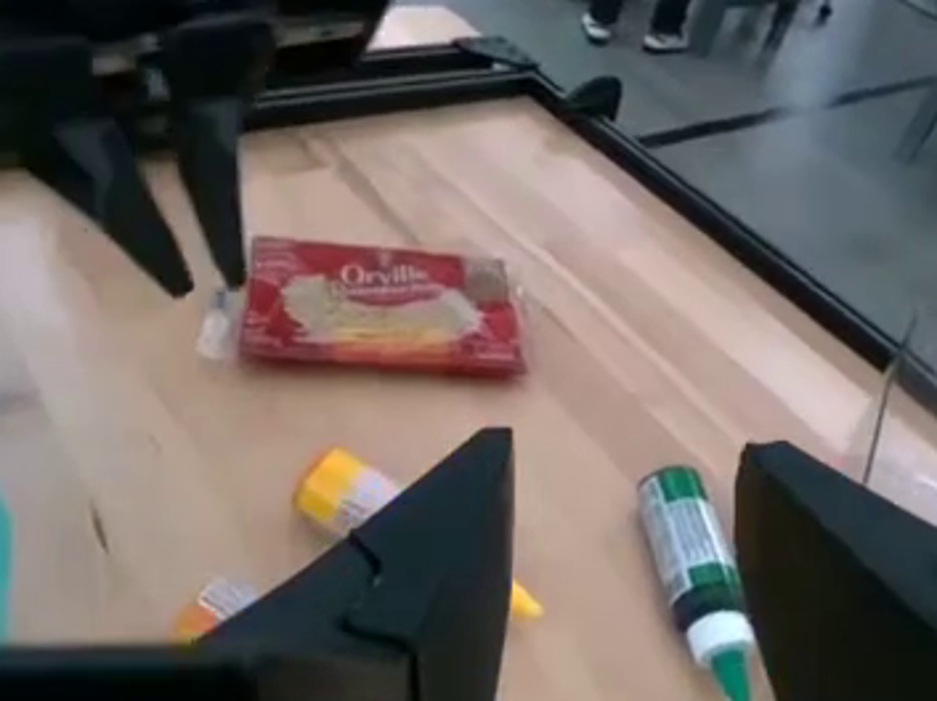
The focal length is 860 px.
Please say if the yellow bottle at (346, 492) is on the left or right of the tool. Format: JSON Answer: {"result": "left"}
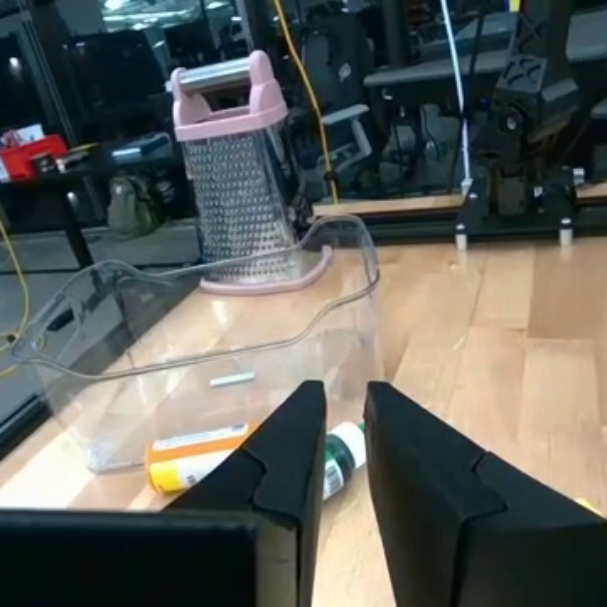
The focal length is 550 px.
Please say if the basket at (186, 371) is on the left or right of the tool. Format: JSON Answer: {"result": "left"}
